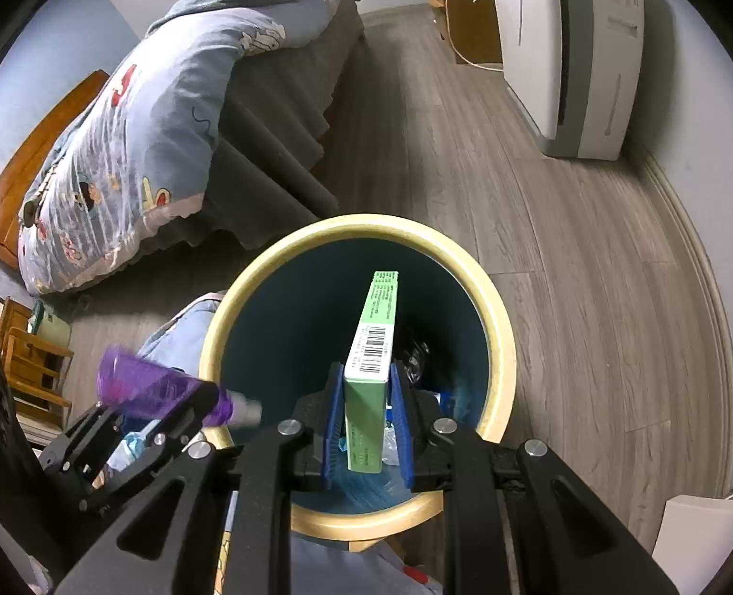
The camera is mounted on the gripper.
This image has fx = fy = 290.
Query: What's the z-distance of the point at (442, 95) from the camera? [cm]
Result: That's 75.9cm.
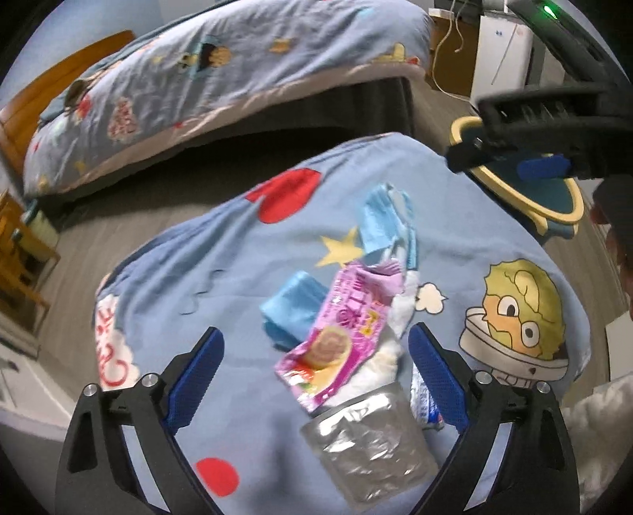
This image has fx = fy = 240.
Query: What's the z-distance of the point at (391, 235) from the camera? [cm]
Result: That's 19.9cm.
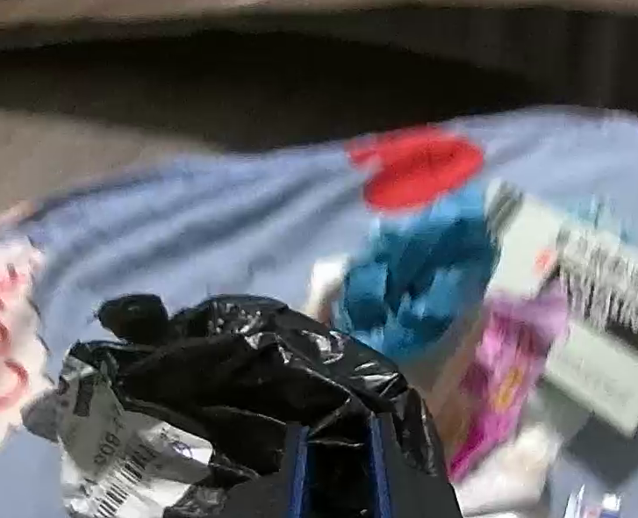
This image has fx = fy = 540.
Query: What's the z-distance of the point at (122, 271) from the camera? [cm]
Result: That's 29.1cm.
